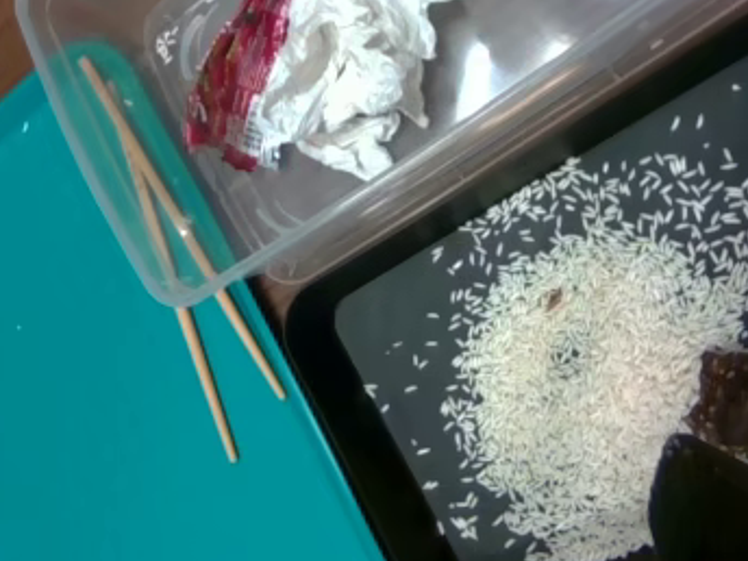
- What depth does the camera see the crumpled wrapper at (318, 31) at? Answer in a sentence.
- The crumpled wrapper at (318, 31) is at a depth of 33.7 centimeters.
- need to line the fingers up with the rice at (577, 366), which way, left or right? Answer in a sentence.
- Compared with the jaws, the rice at (577, 366) is off to the right.
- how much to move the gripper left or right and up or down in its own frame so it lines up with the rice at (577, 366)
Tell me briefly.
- Shift 12.2 centimeters right and 13.0 centimeters down.
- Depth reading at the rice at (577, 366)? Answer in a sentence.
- The camera sees the rice at (577, 366) at a depth of 32.7 centimeters.
